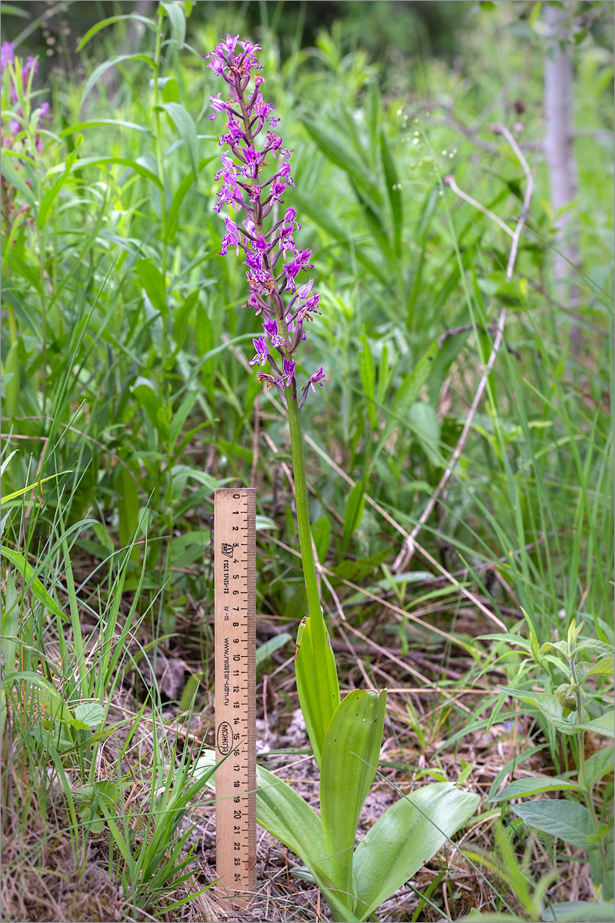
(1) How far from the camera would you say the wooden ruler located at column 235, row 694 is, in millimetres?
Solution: 575 millimetres, roughly.
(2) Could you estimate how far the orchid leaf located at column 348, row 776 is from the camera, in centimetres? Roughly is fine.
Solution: Maybe 55 centimetres.
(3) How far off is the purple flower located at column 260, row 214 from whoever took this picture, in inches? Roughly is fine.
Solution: It's 21 inches away.
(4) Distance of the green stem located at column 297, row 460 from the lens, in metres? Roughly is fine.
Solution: 0.53 metres from the camera.
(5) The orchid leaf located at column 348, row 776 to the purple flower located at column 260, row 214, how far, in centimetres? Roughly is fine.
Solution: Looks like 36 centimetres.
